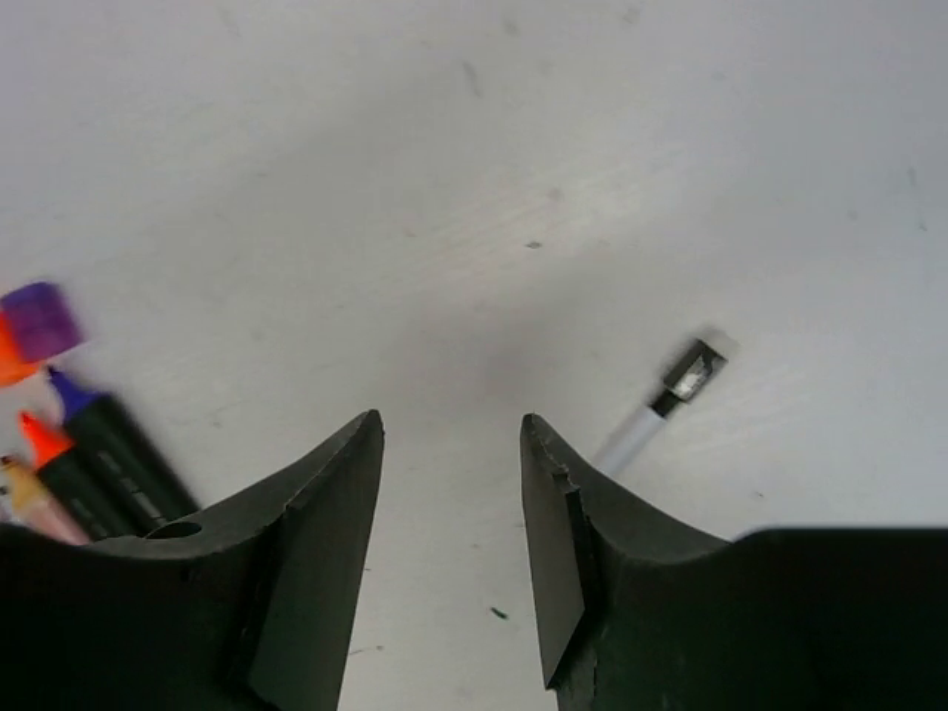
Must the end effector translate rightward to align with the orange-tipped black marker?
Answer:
Nope
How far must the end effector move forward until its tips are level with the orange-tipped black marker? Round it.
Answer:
5cm
